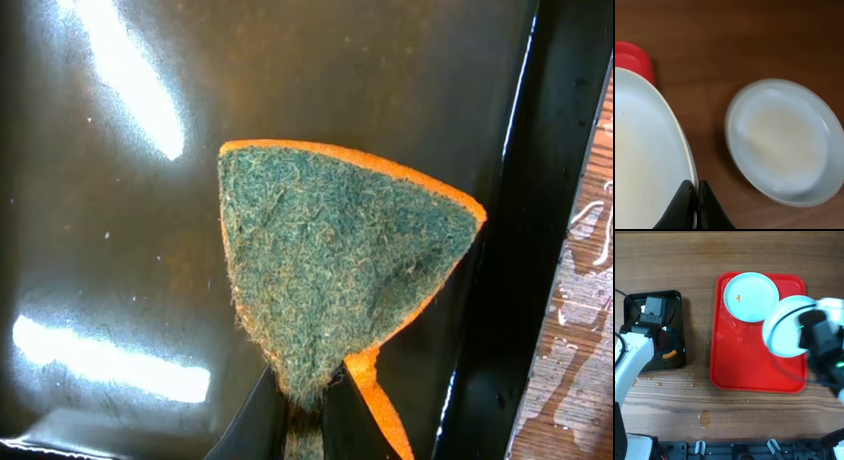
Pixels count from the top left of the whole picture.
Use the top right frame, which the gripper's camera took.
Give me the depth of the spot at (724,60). 14.2 inches
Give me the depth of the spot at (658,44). 13.3 inches
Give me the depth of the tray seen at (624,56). 12.0 inches
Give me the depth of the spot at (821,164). 13.0 inches
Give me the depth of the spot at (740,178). 11.2 inches
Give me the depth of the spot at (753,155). 11.9 inches
